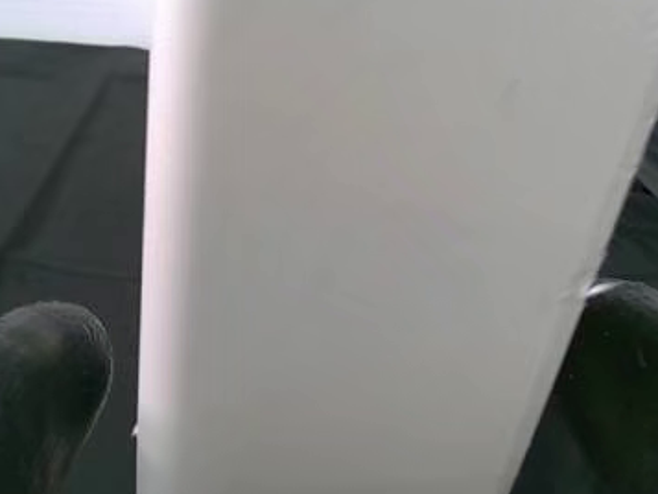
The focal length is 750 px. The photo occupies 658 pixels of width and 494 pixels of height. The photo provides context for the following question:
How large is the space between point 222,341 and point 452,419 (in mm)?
25

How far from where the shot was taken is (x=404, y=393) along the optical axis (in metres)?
0.073

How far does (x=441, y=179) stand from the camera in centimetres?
6.4

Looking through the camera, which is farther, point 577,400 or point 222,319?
point 577,400

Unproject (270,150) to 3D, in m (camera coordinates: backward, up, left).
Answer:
(-0.062, 0.008, 0.005)

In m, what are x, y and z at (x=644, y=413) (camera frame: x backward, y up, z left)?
(-0.081, -0.018, -0.033)

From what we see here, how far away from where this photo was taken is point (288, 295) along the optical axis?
0.068 m

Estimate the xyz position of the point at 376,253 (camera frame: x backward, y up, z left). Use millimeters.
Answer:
(-67, 0, -4)

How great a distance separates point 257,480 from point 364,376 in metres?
0.017

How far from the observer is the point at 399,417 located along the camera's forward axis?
0.245 feet

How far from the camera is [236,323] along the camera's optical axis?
68 millimetres

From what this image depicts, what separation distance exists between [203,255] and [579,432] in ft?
0.184

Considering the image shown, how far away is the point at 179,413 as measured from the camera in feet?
0.238

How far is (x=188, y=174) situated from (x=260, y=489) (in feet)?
0.116

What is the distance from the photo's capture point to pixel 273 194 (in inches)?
2.49

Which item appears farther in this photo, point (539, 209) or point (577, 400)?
point (577, 400)

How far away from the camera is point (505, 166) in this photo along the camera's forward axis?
64 mm

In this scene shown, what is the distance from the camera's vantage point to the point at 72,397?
8.3cm

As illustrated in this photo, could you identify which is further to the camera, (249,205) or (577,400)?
(577,400)

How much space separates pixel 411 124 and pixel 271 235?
0.60 inches
